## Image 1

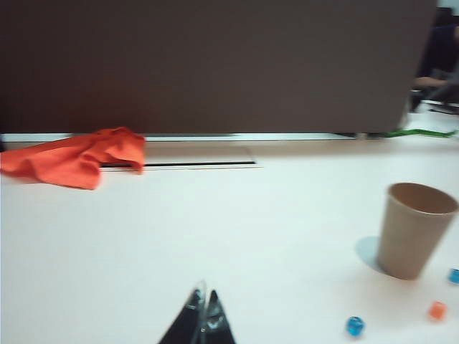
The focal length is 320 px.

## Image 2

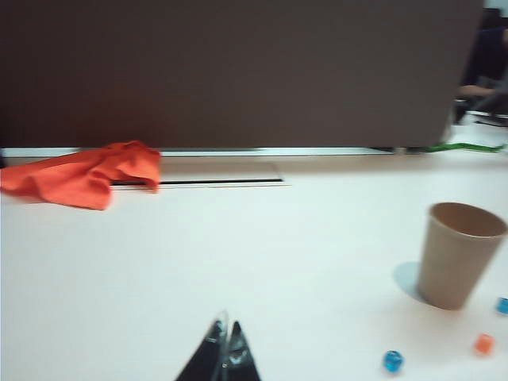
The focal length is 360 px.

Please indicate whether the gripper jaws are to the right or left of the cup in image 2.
left
